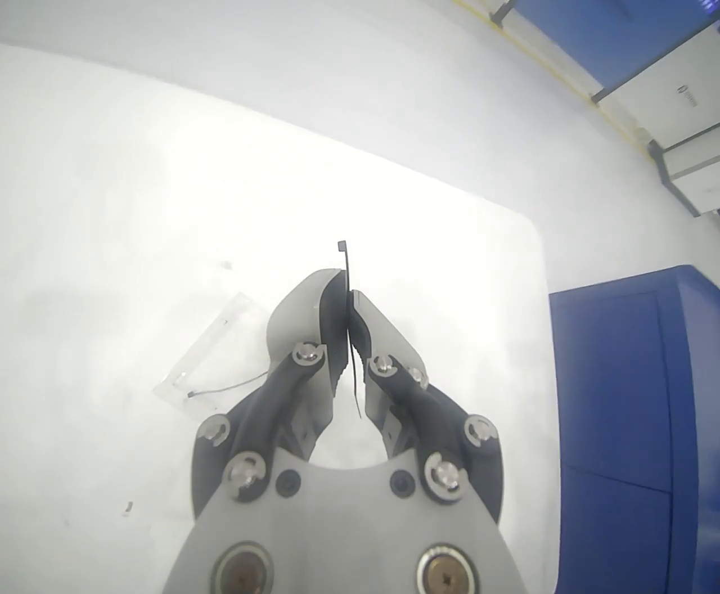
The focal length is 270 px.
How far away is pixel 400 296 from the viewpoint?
325 millimetres

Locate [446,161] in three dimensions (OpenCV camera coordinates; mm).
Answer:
(538, -753, 1474)

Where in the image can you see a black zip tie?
(342, 246)

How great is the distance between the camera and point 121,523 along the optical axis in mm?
187

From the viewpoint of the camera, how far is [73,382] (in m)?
0.194

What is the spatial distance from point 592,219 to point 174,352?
2.753 metres

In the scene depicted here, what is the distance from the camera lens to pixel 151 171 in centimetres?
24.7

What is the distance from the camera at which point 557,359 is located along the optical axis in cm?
46.6

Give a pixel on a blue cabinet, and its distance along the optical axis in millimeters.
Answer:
(618, 394), 379 millimeters

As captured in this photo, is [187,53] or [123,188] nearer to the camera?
[123,188]

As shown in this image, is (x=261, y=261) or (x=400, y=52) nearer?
(x=261, y=261)

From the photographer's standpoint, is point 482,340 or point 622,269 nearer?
point 482,340

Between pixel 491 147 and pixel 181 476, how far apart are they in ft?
6.920

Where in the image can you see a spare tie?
[224, 387]

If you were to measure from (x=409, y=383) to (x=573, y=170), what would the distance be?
9.267 ft

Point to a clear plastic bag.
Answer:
(208, 360)

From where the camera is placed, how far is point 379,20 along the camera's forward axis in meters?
1.550

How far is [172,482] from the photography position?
206 millimetres

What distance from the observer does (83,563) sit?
170mm

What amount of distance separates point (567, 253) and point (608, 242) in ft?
2.212

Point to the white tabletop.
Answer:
[140,196]

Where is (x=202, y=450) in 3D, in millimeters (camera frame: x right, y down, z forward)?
(-38, 40, 68)
